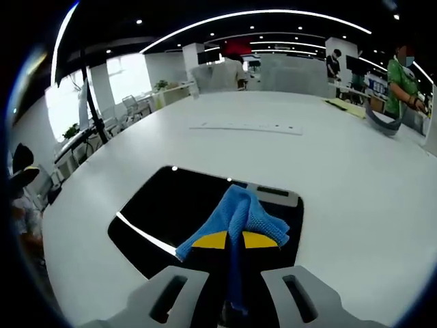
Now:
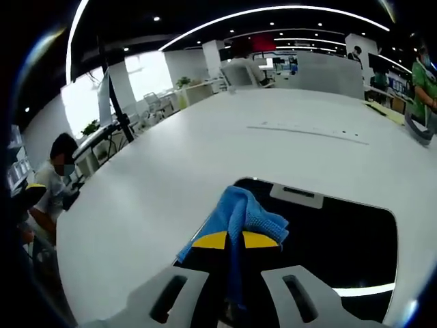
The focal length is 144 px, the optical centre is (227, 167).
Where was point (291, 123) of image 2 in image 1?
[228, 122]
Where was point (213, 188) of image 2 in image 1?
[147, 175]
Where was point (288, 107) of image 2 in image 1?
[236, 108]
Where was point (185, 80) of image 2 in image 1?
[163, 84]
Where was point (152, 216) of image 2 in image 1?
[108, 195]
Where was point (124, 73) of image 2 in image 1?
[105, 75]
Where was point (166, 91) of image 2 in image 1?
[144, 94]
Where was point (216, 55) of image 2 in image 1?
[195, 57]
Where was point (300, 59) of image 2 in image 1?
[264, 62]
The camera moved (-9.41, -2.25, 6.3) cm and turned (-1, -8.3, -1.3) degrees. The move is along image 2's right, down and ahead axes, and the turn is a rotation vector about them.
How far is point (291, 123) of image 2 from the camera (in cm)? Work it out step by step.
Match in image 1: (228, 122)
Lens distortion: too large to triangulate
Estimated depth ~ 31.4 cm
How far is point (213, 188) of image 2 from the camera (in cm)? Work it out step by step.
Match in image 1: (147, 175)
Lens distortion: too large to triangulate
Estimated depth ~ 19.5 cm
